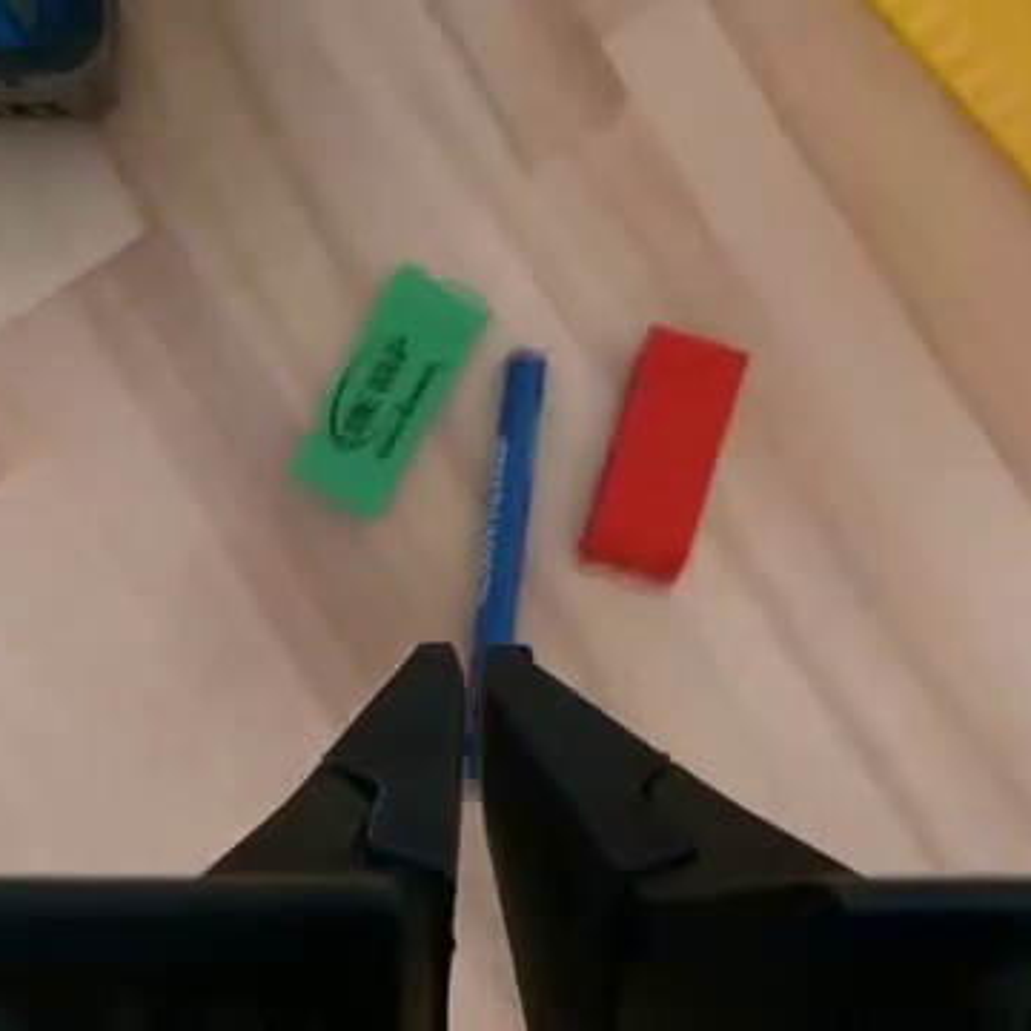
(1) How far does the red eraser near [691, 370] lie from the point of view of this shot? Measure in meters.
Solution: 0.18m.
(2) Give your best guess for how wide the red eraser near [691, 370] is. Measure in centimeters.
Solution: About 2cm.
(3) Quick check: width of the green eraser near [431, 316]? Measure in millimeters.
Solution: Looks like 20mm.
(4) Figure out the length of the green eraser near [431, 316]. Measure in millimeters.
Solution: 49mm end to end.
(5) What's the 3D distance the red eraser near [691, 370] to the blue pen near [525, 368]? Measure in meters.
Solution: My estimate is 0.03m.
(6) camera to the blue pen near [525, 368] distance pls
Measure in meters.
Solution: Its depth is about 0.19m.
